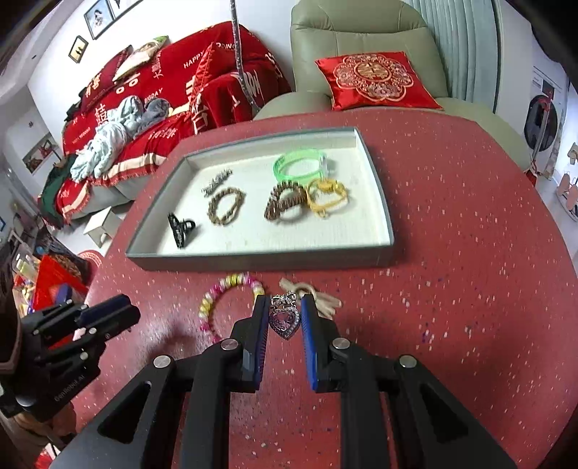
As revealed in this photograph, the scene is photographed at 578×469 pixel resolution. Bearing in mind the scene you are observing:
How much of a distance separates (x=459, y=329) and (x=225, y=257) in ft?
0.718

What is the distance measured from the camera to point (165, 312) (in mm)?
208

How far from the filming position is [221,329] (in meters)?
0.186

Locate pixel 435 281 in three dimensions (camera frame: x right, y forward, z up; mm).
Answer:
(139, 166, -32)

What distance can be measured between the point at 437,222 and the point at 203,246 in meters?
0.266

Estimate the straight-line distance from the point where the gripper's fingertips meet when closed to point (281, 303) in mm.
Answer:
8

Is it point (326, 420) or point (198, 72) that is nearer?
point (326, 420)

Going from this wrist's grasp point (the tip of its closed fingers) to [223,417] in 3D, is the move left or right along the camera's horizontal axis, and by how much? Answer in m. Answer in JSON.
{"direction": "left", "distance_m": 0.017}

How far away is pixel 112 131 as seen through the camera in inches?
35.01

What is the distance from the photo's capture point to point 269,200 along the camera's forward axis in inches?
9.76

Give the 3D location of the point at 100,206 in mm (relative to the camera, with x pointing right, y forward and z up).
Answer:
(-1358, 1229, 301)

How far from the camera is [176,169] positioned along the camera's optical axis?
325 mm

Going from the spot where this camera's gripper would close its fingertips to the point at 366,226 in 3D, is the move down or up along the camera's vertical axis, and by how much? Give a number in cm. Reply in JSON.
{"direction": "up", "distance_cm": 5.7}

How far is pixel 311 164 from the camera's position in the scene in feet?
0.960

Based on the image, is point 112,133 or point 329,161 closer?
point 329,161

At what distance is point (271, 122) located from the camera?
0.425m

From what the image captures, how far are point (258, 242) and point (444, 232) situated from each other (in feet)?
0.661

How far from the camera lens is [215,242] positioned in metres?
0.245

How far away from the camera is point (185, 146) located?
1.519 ft

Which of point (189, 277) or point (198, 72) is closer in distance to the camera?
point (189, 277)

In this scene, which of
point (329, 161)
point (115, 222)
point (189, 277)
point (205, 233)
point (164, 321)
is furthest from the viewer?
point (115, 222)

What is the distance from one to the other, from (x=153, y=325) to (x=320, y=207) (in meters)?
0.223

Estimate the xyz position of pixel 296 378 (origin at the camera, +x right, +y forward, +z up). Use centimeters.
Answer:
(1.0, 15.0, -10.2)

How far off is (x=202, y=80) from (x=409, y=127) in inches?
34.92

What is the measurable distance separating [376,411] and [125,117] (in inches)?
67.30

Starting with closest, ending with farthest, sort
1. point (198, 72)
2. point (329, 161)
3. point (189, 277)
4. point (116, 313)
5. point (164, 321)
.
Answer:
1. point (116, 313)
2. point (164, 321)
3. point (189, 277)
4. point (329, 161)
5. point (198, 72)

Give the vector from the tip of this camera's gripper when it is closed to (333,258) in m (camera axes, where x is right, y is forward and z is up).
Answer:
(0.040, 0.050, 0.027)
